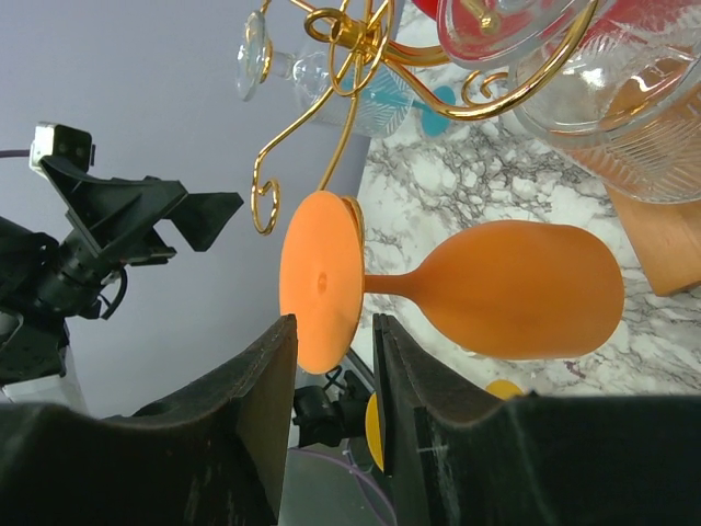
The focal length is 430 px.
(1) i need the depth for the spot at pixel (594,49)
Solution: roughly 4.4 inches
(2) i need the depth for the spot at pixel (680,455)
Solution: roughly 1.2 inches
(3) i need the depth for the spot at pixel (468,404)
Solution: roughly 2.8 inches
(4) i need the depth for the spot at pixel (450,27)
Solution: roughly 4.9 inches
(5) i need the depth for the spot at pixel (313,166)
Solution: roughly 33.2 inches
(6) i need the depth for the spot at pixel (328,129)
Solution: roughly 32.6 inches
